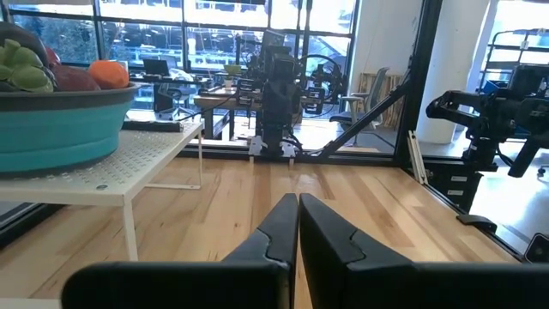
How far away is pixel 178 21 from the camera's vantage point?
3987mm

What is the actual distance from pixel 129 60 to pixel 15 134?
4.639 meters

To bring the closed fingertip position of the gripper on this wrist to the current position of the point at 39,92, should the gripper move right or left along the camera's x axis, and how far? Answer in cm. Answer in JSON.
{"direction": "left", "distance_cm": 19.8}

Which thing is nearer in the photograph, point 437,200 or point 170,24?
point 437,200

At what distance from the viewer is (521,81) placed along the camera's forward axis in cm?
68.2

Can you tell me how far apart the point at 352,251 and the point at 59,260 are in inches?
16.90

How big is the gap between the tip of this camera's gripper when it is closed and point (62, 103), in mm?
233

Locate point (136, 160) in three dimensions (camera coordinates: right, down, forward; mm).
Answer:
(-164, 3, 326)

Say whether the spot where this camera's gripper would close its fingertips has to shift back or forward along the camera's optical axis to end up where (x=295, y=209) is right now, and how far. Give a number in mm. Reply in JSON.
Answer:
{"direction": "back", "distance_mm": 22}

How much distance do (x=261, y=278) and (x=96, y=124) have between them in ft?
0.973

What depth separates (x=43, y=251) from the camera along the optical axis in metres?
0.368

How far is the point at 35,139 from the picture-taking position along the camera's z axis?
0.237 m

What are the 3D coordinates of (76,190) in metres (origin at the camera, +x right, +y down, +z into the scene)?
(-0.176, 0.029, 0.243)

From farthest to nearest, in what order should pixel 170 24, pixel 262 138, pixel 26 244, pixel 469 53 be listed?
pixel 170 24 > pixel 469 53 > pixel 262 138 > pixel 26 244

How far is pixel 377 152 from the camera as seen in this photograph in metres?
0.859

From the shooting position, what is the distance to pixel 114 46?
4.118m

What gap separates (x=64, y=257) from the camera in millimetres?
358

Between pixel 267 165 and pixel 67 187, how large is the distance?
0.520 meters

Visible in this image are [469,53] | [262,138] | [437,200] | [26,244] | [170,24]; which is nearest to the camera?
[26,244]

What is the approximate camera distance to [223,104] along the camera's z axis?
1.959 meters

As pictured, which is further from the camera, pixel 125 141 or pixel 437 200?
pixel 437 200

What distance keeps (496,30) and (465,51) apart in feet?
2.942

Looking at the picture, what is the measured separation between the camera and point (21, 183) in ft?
0.813

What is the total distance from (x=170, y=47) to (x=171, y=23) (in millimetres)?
333

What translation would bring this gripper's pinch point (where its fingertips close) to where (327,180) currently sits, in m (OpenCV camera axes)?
(0.110, 0.036, 0.550)

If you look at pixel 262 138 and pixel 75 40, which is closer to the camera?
pixel 262 138

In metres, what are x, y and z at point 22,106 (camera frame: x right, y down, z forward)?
(-0.199, -0.040, 0.215)
